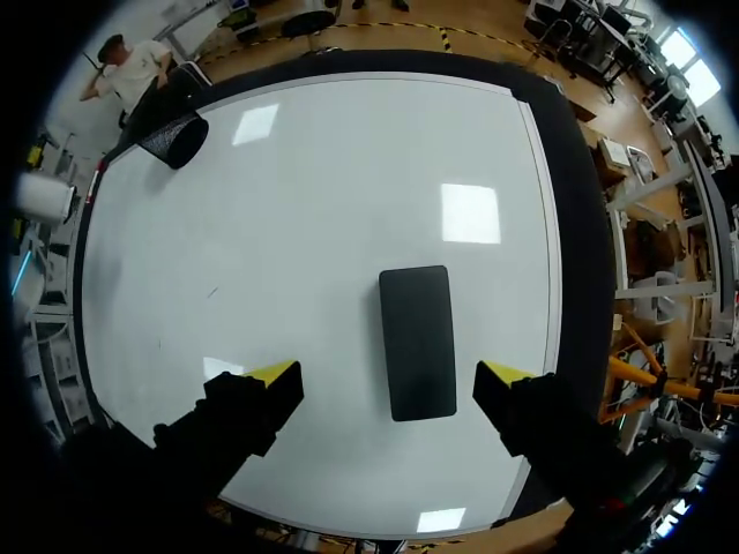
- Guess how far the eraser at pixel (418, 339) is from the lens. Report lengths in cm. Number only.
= 15.3
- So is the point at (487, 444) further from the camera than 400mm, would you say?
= No.
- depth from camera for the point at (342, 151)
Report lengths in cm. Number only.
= 20.9
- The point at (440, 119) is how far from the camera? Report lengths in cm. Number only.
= 21.1
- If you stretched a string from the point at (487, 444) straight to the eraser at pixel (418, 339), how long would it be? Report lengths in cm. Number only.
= 15.2
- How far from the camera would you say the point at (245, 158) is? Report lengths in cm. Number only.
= 21.2
